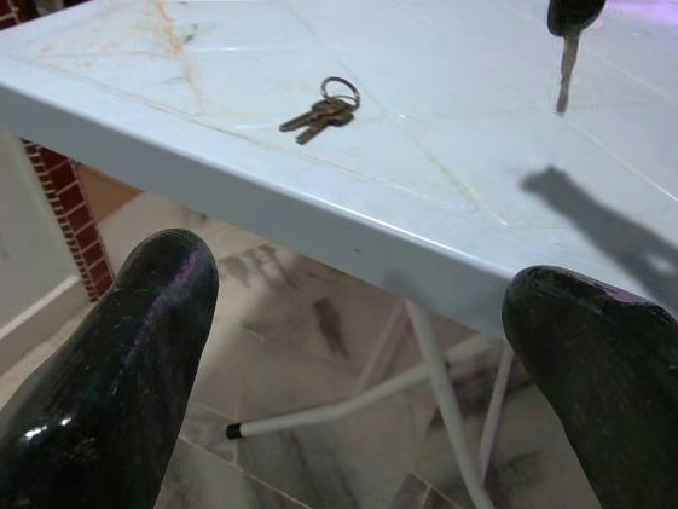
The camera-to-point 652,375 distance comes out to 65 mm.
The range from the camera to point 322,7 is 439 mm.
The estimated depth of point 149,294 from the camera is 74 mm.
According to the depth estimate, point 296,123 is 291 mm from the camera.
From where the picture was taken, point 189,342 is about 86 mm away.
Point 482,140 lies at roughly 296 mm from the camera.
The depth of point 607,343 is 73 mm.
